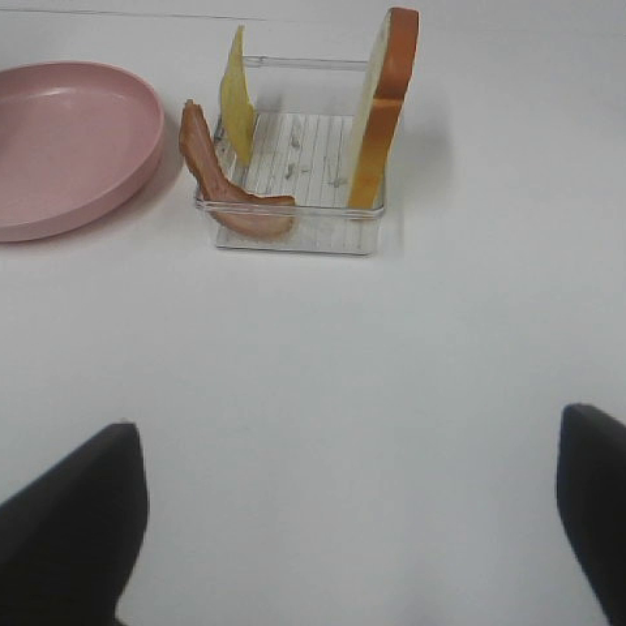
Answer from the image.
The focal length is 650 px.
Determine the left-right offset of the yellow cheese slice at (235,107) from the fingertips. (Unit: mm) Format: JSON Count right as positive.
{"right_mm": -76}
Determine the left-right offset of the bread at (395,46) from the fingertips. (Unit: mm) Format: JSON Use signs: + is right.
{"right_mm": 42}
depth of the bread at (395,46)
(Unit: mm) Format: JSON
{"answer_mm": 426}
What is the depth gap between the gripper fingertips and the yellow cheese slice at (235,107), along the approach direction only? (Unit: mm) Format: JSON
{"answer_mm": 441}
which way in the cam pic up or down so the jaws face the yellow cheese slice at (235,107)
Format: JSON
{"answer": "up"}
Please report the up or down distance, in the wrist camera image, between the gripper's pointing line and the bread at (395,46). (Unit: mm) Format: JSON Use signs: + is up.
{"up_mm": 68}
